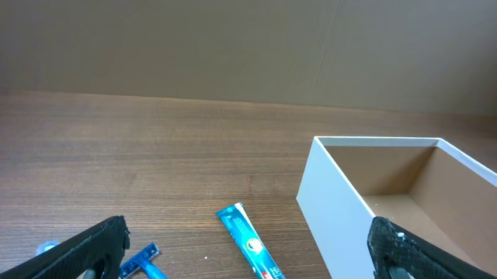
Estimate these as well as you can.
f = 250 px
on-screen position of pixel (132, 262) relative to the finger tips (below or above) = Below.
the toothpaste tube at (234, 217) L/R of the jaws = Left.
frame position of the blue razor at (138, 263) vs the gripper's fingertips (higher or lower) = Lower.
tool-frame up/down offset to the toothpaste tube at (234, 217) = Down 14.1 cm.
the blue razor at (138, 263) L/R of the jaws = Left.
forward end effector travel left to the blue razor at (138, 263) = 9.1 cm.
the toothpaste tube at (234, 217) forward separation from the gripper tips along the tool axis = 15.7 cm.
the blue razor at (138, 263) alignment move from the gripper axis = Left 10.4 cm, down 13.7 cm.
